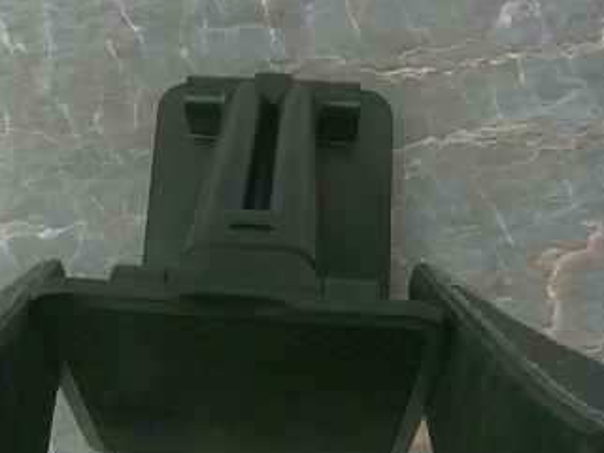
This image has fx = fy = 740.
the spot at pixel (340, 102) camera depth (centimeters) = 21
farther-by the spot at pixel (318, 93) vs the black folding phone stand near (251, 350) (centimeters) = 8
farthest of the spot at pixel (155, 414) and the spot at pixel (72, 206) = spot at pixel (72, 206)
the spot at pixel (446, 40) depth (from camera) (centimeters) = 24
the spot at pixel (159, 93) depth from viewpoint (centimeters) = 23
